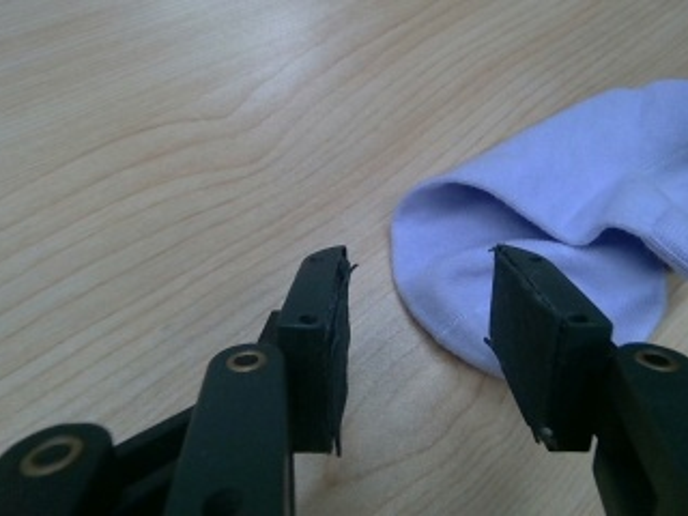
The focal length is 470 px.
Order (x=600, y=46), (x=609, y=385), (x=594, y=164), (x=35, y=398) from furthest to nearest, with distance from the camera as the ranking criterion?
1. (x=600, y=46)
2. (x=594, y=164)
3. (x=35, y=398)
4. (x=609, y=385)

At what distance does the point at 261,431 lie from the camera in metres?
0.057

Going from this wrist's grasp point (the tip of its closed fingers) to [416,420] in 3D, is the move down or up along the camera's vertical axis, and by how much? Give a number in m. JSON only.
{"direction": "down", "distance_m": 0.034}

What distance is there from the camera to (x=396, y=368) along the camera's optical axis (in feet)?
0.412

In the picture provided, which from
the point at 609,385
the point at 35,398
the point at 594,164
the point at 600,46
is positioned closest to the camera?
the point at 609,385

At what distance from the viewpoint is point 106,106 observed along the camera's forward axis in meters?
0.174

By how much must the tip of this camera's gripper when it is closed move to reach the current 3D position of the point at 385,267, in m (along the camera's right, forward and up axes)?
(-0.004, 0.029, 0.005)

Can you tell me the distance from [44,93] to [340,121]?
10.9cm

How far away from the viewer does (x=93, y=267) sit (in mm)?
141

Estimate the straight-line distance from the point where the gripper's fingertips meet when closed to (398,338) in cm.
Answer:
2.3

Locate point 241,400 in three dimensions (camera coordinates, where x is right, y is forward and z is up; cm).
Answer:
(-1.3, 6.2, -1.9)

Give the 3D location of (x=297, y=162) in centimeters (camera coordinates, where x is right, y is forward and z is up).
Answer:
(-1.6, 16.1, 3.3)

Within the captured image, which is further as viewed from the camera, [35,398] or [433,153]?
[433,153]

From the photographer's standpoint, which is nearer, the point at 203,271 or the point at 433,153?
the point at 203,271

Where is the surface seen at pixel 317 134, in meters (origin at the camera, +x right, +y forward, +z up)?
(-0.009, 0.168, 0.044)

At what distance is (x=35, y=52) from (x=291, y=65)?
3.89 inches

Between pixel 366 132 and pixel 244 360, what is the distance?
0.117 m

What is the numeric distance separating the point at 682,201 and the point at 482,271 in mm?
78

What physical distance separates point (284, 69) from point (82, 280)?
0.349 feet

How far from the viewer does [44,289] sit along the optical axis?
0.451 ft

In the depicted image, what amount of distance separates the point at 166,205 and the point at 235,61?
0.072 m

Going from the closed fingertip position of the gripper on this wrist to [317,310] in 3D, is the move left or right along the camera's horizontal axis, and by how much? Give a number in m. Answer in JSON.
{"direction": "left", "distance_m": 0.021}

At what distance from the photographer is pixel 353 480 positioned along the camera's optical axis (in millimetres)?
112

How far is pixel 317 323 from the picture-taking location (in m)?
0.074

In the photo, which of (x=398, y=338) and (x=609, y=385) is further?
(x=398, y=338)

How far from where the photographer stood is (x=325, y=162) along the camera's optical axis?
161 mm

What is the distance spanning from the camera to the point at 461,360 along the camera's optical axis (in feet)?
0.415
